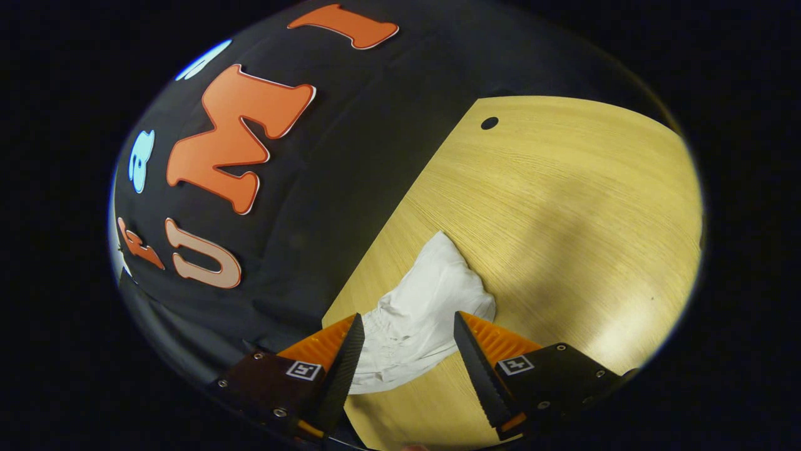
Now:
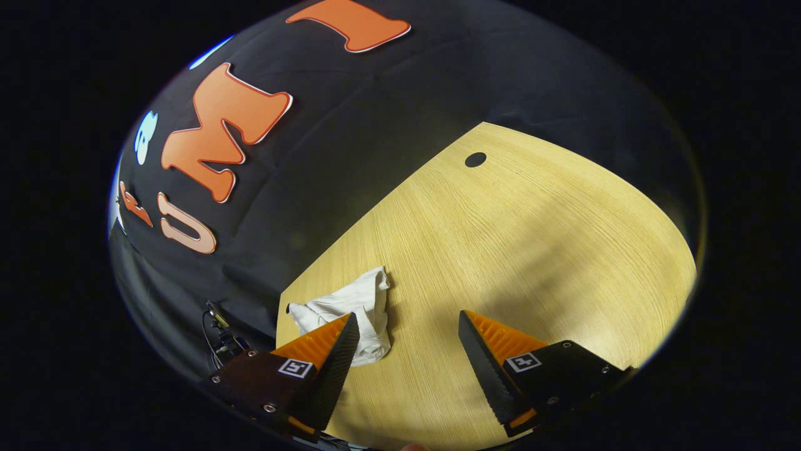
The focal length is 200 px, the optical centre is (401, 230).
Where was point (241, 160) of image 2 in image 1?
[266, 158]
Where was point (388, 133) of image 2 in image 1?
[407, 117]
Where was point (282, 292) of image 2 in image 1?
[323, 316]
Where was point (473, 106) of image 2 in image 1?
[466, 86]
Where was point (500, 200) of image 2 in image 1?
[532, 140]
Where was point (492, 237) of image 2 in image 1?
[543, 165]
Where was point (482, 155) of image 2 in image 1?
[493, 119]
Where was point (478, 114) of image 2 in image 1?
[472, 94]
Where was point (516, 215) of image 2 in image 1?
[551, 145]
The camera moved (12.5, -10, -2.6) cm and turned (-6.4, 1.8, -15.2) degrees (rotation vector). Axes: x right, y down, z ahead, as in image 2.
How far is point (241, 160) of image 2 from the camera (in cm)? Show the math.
Same point in image 1: (266, 158)
Lens distortion: too large to triangulate
Depth ≈ 32.9 cm
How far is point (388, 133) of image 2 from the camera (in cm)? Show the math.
Same point in image 1: (407, 117)
Lens distortion: too large to triangulate
Depth ≈ 43.0 cm
